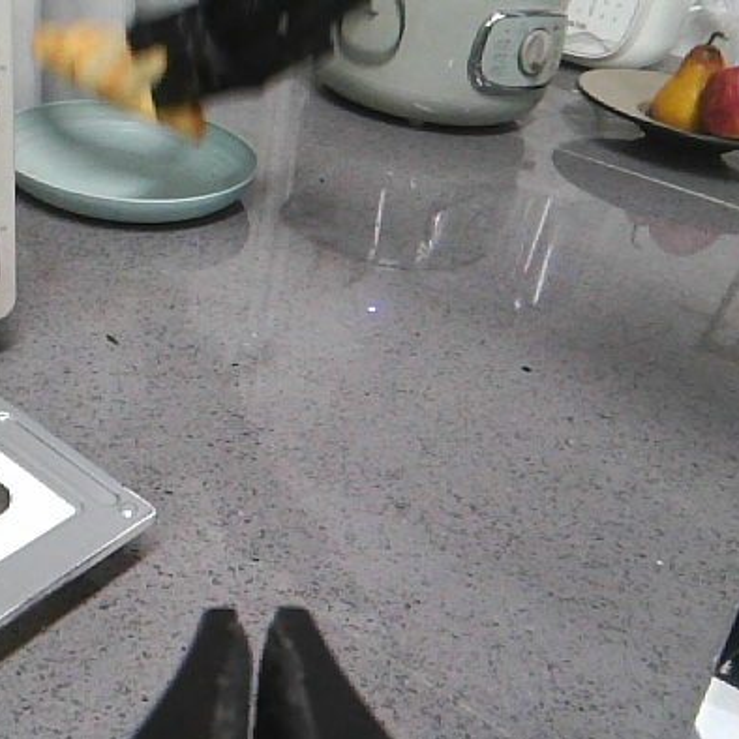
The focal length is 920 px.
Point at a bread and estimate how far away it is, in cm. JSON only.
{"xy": [90, 55], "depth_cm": 55.8}
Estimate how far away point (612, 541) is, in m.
0.432
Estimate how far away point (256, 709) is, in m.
0.097
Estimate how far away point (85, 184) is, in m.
0.672
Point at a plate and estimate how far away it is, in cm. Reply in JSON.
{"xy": [94, 160], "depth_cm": 71.1}
